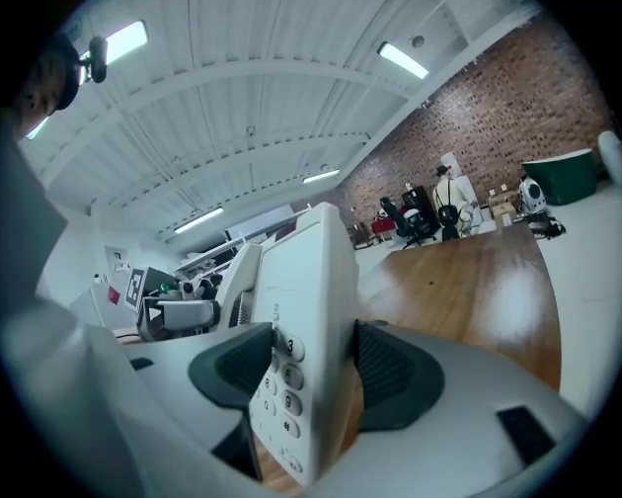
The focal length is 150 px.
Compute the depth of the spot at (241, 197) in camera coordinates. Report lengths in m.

3.50

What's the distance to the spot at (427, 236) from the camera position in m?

2.52

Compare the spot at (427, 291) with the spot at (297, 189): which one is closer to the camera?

spot at (427, 291)

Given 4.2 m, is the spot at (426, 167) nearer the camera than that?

Yes.

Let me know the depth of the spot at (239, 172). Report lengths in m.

2.58

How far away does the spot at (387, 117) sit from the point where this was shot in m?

2.50

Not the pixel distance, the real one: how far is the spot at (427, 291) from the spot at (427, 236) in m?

3.05

